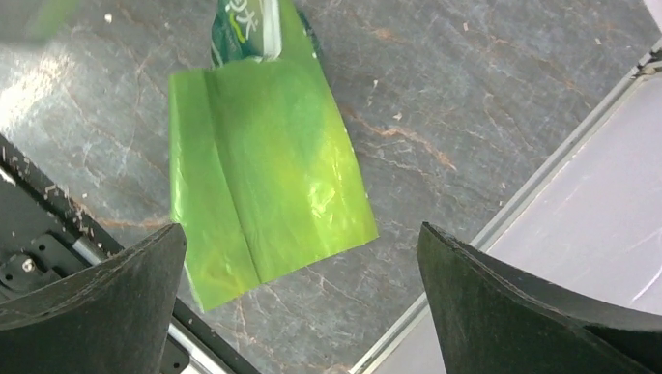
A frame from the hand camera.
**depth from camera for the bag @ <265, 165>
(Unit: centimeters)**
Maybe 23.5 centimeters.

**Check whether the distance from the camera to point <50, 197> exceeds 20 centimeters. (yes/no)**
yes

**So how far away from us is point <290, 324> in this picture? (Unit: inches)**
I'd say 18.7 inches.

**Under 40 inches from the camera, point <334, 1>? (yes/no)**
yes

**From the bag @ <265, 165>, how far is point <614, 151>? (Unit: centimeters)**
Approximately 54.5 centimeters.

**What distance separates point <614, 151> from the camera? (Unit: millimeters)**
581 millimeters from the camera.

